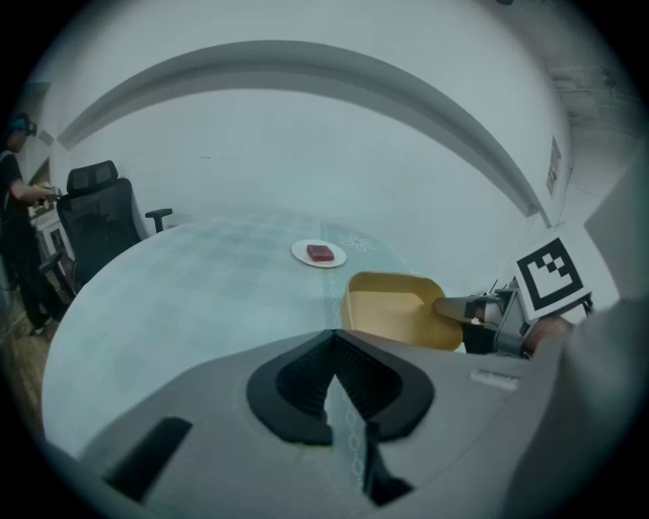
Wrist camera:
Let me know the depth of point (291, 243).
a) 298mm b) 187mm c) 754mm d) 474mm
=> d
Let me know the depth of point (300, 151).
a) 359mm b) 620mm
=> b
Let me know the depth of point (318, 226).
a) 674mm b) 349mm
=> a
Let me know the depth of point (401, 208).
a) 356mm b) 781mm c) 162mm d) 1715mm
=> b
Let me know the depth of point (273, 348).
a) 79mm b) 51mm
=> a
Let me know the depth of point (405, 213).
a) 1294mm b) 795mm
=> b
